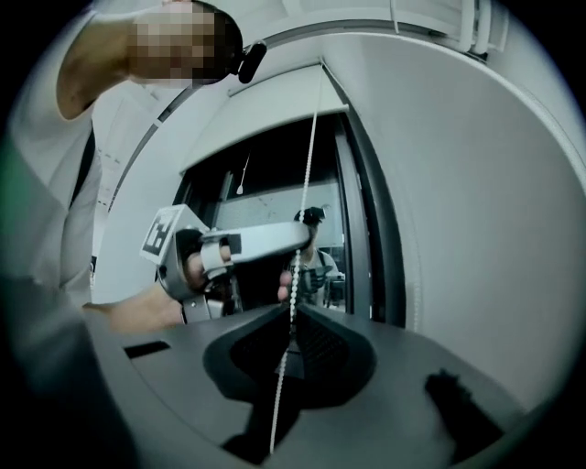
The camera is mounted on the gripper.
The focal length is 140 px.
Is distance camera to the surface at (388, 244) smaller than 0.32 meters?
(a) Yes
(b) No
a
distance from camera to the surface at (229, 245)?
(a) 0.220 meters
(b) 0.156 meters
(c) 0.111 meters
c
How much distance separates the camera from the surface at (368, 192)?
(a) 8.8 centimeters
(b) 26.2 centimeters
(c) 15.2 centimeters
b
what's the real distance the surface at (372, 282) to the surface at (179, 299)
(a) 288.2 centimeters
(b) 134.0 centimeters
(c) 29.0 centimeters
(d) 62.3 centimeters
c
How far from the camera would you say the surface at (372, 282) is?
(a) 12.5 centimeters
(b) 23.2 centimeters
b
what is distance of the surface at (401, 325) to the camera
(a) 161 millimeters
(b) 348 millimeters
a
